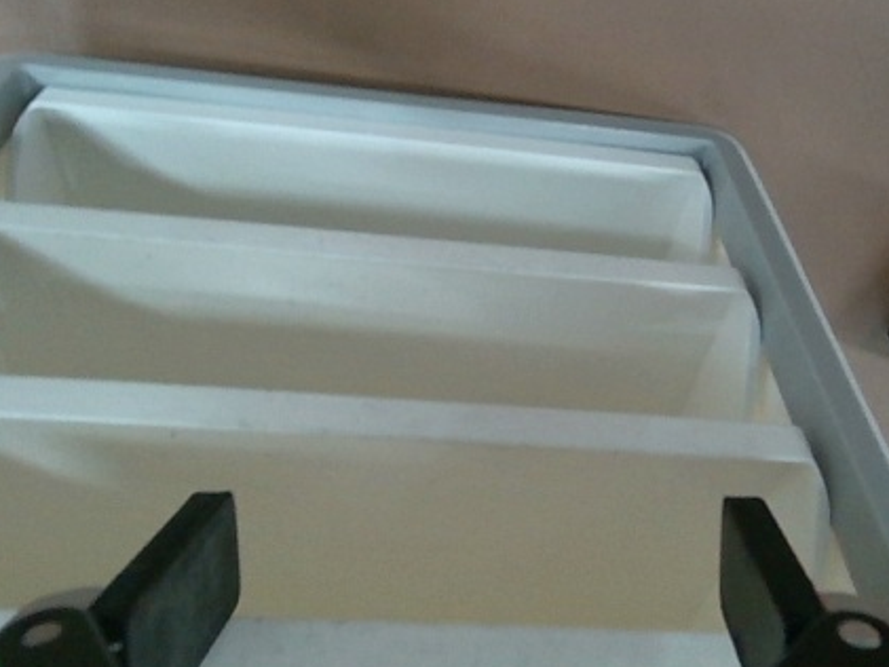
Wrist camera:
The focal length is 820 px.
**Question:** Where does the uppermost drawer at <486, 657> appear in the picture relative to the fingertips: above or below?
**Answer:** Below.

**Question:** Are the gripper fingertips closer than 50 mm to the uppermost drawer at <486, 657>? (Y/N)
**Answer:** Y.

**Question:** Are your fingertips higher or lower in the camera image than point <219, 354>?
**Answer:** Lower.

